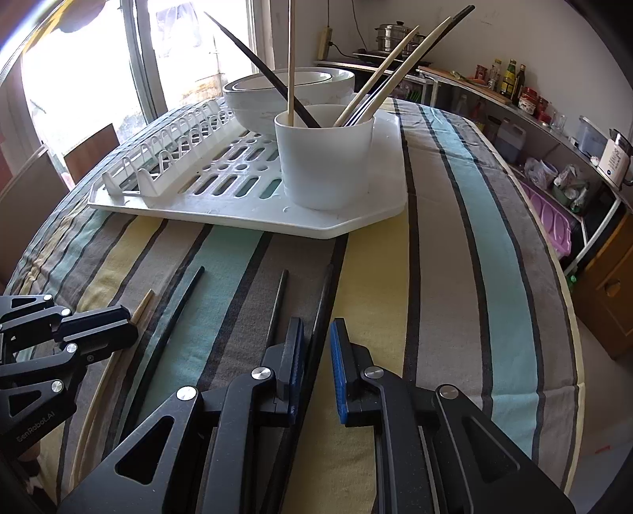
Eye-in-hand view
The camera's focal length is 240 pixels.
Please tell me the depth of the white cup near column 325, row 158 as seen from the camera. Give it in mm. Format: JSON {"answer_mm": 138}
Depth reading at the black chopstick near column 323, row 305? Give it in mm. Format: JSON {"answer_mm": 140}
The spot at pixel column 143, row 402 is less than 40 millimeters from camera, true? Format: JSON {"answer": false}
